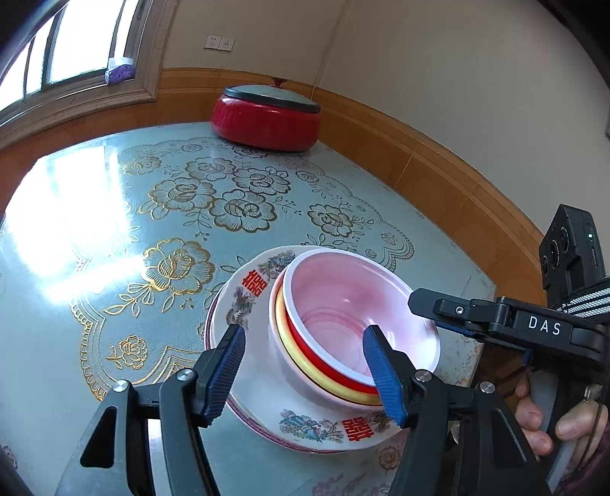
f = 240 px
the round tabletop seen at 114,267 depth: 21.0 centimetres
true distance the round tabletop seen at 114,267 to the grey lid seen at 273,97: 51.6 centimetres
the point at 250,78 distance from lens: 108.2 centimetres
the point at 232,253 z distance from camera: 28.6 centimetres
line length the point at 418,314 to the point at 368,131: 151.9 centimetres
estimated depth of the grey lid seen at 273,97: 47.0 centimetres
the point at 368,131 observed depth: 131.2 centimetres
